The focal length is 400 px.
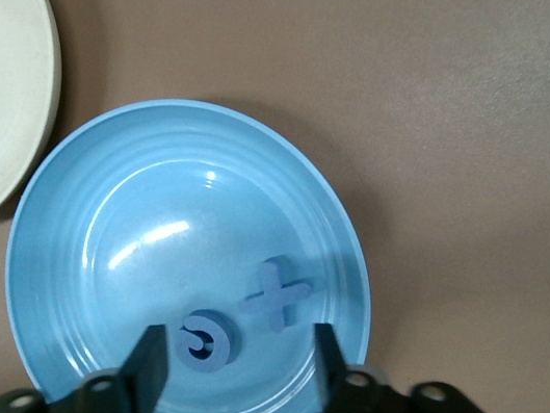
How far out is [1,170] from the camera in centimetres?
24.2

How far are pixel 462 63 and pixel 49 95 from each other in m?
0.210

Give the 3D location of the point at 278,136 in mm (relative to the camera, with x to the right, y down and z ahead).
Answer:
(1, -32, 182)

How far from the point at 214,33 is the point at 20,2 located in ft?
0.395

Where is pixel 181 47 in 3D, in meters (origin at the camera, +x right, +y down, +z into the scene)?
(-0.051, -0.088, 0.217)

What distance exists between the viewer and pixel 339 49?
0.200 meters

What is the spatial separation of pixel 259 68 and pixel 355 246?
10.4 cm

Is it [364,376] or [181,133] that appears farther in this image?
[181,133]

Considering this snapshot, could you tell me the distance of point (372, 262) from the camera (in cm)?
20.8

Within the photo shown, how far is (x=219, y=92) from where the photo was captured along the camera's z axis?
215 mm

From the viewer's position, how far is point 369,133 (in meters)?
0.201

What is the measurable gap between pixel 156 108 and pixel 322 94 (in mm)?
84

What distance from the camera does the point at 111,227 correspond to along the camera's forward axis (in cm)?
23.3

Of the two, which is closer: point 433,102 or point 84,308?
point 433,102

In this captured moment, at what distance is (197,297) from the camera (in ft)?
0.746

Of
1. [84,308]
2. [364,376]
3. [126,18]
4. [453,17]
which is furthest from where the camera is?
[84,308]

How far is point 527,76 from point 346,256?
11.8cm

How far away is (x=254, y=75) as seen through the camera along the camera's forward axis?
0.210m

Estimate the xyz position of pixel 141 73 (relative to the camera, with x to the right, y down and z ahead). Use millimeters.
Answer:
(-75, -75, 223)

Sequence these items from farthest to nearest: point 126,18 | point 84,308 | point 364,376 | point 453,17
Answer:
point 84,308
point 126,18
point 453,17
point 364,376

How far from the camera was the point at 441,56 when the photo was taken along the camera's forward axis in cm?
19.1

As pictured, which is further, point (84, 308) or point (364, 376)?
point (84, 308)

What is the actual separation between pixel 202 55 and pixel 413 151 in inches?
4.80
